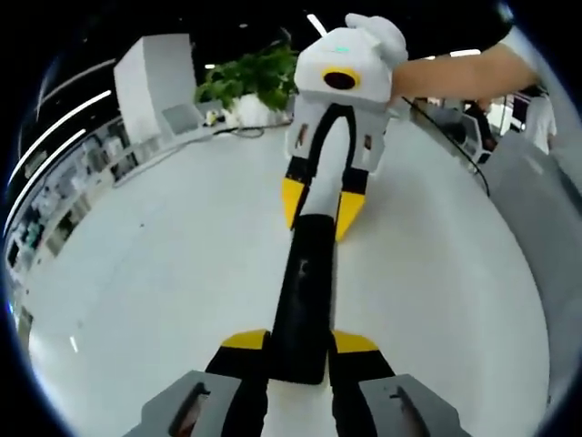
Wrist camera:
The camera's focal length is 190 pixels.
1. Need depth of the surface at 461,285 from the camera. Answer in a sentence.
The camera is 13.4 centimeters from the surface at 461,285.
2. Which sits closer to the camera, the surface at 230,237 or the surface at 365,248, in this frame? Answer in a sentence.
The surface at 365,248 sits closer.
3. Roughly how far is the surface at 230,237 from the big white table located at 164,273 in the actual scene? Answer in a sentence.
My estimate is 9.1 centimeters.
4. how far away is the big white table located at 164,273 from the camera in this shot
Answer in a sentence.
The camera is 17.4 centimeters from the big white table located at 164,273.
